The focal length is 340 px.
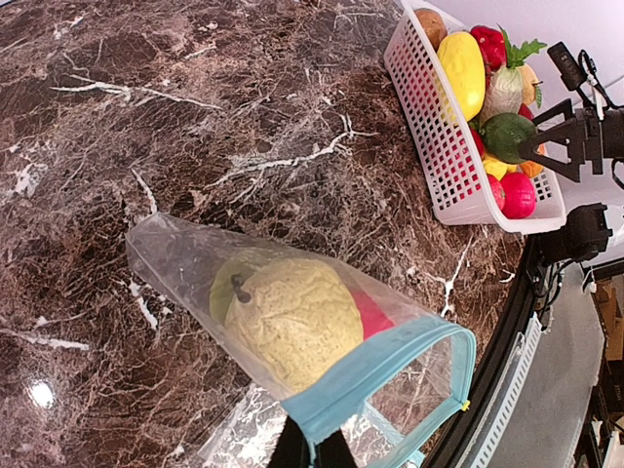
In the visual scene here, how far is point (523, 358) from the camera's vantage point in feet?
1.386

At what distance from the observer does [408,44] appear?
380 mm

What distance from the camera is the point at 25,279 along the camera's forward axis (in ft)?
0.610

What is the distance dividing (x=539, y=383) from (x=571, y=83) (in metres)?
0.469

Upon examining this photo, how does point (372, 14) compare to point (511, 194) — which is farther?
point (372, 14)

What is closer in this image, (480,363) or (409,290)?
(409,290)

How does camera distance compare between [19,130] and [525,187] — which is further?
[525,187]

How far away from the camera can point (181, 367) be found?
225 millimetres

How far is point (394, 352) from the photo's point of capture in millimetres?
78

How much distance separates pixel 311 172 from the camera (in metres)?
0.329

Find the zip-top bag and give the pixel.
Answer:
(167,253)

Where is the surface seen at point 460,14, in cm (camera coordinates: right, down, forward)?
(33.4, -46.9, 54.9)

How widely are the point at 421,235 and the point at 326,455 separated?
0.347 m

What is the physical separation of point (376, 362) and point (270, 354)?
0.054 meters

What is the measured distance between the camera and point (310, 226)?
311 mm

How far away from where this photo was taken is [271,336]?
0.121 m

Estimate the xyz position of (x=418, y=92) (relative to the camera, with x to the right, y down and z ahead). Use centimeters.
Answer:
(14.6, -18.2, 38.2)

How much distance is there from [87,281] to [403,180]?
34.8 cm
